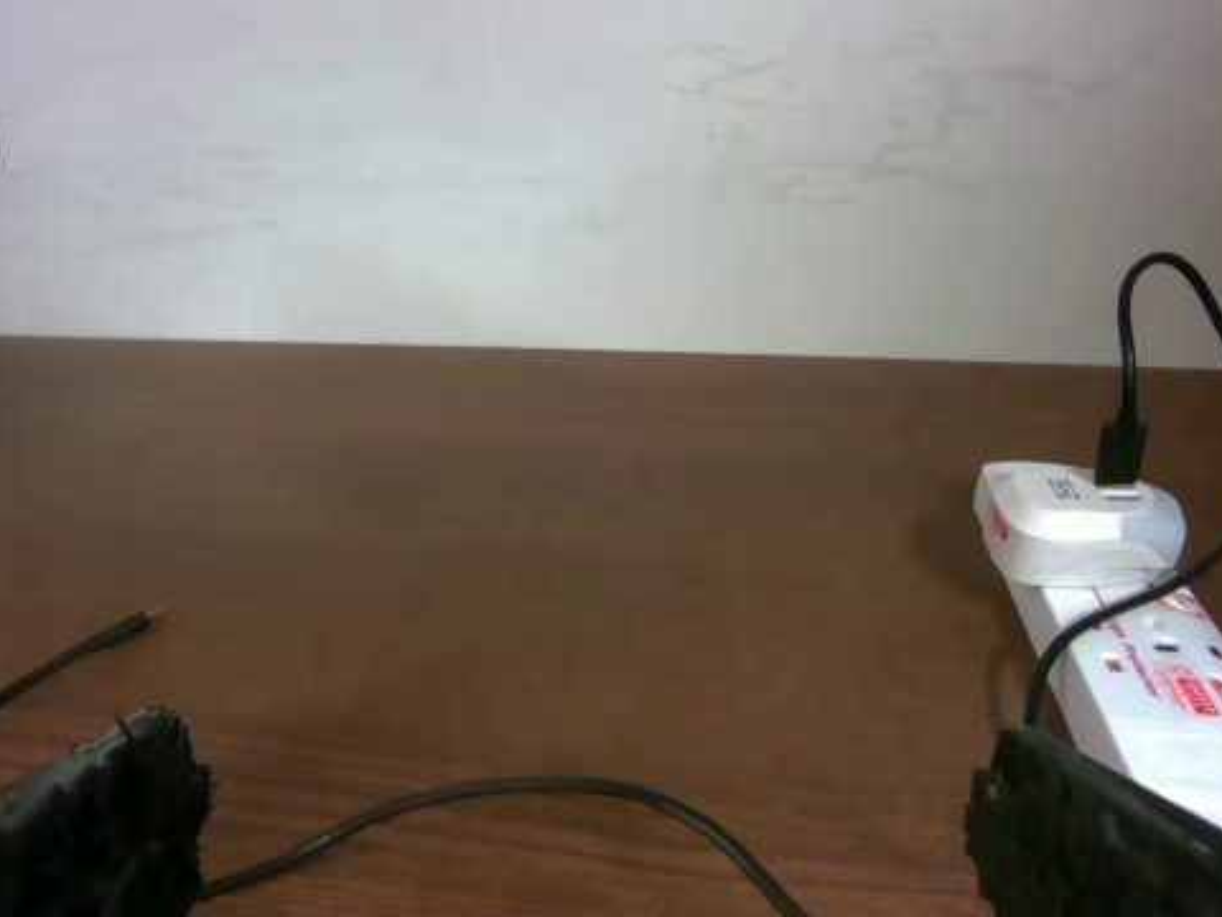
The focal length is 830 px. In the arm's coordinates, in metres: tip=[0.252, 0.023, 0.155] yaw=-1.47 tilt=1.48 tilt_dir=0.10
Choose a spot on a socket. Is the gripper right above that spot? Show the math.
Socket: at (1177, 701)
Spot straight below the gripper: below the image
Gap right in the image ≈ 0.194 m
Gap up in the image ≈ 0.140 m
Image right, in the arm's axes = (cos(yaw), sin(yaw)) = (cos(-1.47), sin(-1.47)) = (0.101, -0.995)
Image up, in the arm's axes = (-sin(yaw), cos(yaw)) = (0.995, 0.101)
Move = gap right * image right + gap up * image up = 0.194 * (0.101, -0.995) + 0.140 * (0.995, 0.101) = (0.159, -0.179) m
Goal = tip + move = (0.252, 0.023) + (0.159, -0.179) = (0.411, -0.156) m
Distance to move = sqrt(0.159^2 + (-0.179)^2) = 0.239 m
Lined up (within 0.02 m)? 0.239 >= 0.02, so no
